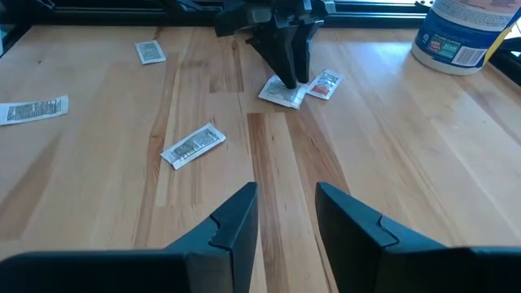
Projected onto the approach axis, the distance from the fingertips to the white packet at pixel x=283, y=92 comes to 244 millimetres.
